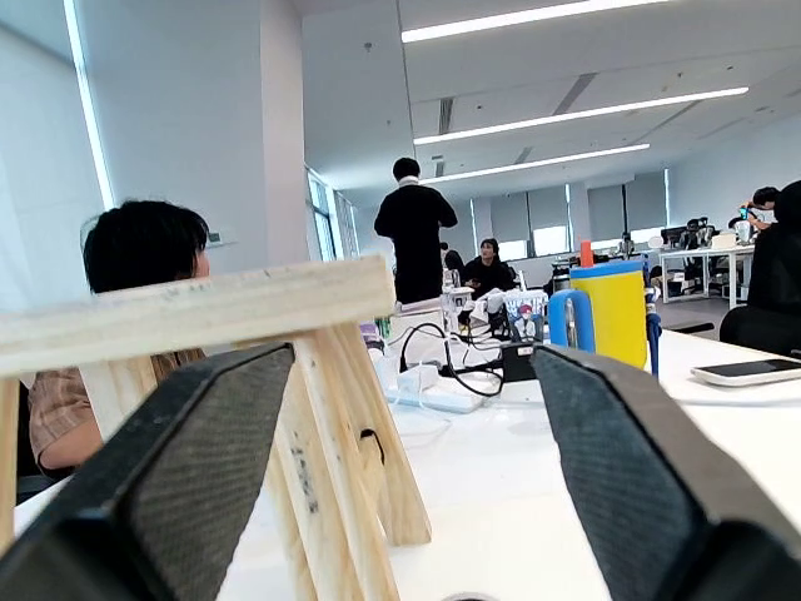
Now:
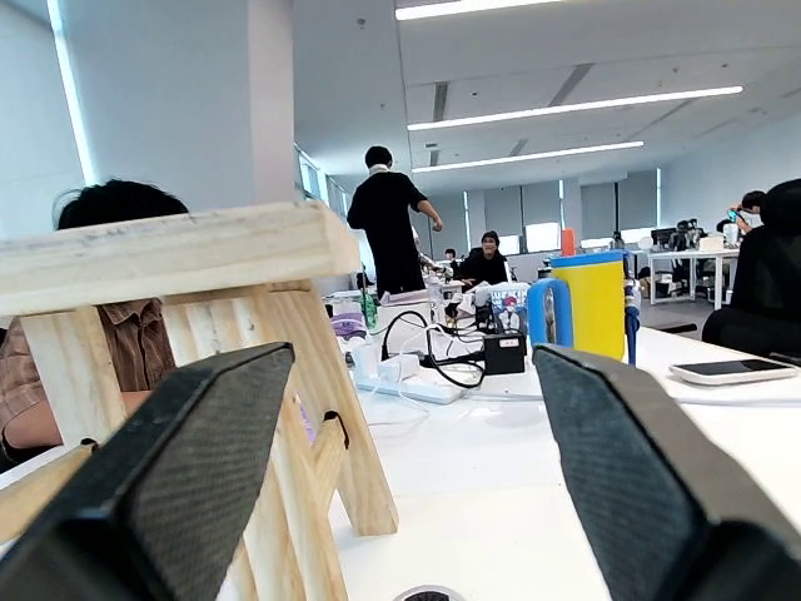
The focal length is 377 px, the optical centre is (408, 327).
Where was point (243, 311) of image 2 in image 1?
[305, 349]
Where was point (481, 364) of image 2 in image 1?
[499, 372]
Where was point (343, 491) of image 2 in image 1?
[379, 505]
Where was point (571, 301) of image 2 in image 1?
[592, 310]
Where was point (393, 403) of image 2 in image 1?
[415, 414]
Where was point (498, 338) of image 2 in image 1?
[516, 346]
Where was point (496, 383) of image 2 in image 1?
[515, 391]
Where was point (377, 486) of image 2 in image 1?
[412, 502]
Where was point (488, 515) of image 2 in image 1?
[520, 528]
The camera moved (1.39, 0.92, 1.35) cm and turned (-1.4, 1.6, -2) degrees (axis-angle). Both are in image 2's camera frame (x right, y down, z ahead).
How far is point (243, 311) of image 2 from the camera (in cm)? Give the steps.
In image 1: (305, 349)
Lens distortion: small
Corrected for the turn = (305, 349) rotated by (1.4, -1.6, 2) degrees = (293, 336)
Shift in x = 293 - 243 = 50 px
Pixels from centre = 293 - 408 = -115 px
Depth = (focal length * move right - pixels from centre * move ahead) / shift = (377 * 1.39 - (-115) * 1.35) / 50 = (524.03 - (-155.25)) / 50 = 679.28 / 50 = 13.6 cm
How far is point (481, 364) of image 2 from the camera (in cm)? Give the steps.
In image 1: (499, 372)
Lens distortion: small
Corrected for the turn = (499, 372) rotated by (1.4, -1.6, 2) degrees = (486, 365)
Shift in x = 486 - 481 = 5 px, too small to triangulate
Estimated depth: about 75.1 cm
